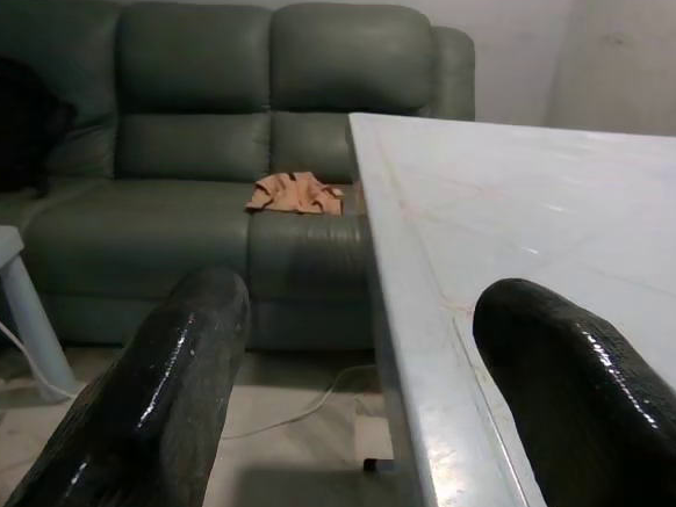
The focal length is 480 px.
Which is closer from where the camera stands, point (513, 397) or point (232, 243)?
point (513, 397)

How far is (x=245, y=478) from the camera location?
928 millimetres

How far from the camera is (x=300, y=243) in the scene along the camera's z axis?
1.058 meters

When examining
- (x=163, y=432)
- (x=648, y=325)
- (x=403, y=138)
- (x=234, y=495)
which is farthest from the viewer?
(x=234, y=495)

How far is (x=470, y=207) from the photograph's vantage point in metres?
0.452

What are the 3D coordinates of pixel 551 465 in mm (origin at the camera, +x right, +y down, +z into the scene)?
(35, 35, 76)

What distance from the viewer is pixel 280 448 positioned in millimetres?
1003

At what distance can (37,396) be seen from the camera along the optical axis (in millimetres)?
1075

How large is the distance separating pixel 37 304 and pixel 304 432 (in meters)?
0.654

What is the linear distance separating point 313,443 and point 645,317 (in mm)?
858

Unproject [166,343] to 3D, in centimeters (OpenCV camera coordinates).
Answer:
(-2.5, 1.3, 6.8)

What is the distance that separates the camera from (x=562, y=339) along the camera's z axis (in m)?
0.075

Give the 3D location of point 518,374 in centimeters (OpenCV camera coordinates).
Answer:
(3.4, 2.3, 8.8)

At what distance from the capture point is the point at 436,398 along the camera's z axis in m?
0.215

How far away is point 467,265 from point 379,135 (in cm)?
41.0

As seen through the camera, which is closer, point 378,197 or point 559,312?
point 559,312

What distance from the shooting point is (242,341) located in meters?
0.099

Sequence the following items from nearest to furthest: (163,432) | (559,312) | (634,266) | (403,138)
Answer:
(163,432) < (559,312) < (634,266) < (403,138)

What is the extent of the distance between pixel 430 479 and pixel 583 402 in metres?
0.126

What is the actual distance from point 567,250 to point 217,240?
31.93 inches

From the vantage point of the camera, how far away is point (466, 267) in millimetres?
337

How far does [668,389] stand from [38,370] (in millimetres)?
1239

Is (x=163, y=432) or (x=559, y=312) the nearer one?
(x=163, y=432)
